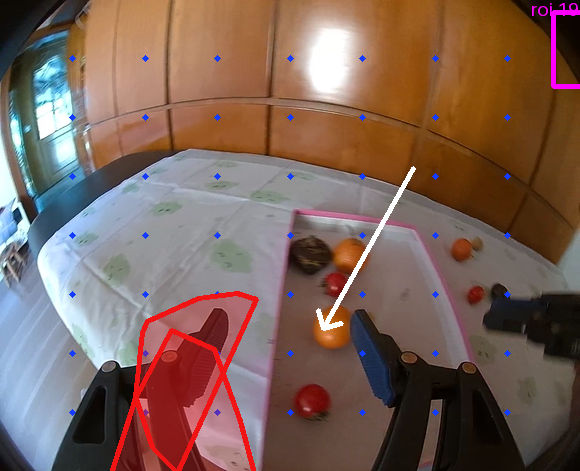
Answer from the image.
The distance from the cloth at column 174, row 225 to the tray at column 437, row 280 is 36.9 cm.
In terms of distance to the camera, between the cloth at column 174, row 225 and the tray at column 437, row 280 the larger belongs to the cloth.
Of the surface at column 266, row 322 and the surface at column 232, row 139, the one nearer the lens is the surface at column 266, row 322.
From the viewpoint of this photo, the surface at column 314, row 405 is 12.7 cm away.
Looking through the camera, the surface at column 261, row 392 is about 15.0 cm away.
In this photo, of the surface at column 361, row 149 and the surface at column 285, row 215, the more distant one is the surface at column 361, row 149.
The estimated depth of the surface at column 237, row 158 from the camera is 52.2 cm.
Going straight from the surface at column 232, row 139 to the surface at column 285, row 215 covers 38.8 cm.
